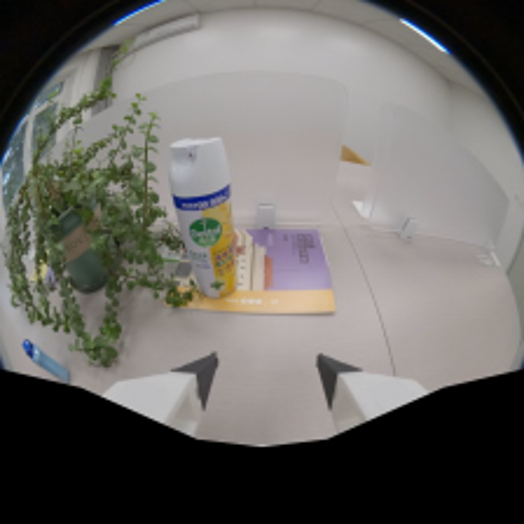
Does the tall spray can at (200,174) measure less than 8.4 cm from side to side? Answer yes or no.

Yes.

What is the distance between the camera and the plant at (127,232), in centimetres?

20.9 cm.

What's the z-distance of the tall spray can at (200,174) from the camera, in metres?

0.167 m.

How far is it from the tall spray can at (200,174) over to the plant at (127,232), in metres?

0.124 m.

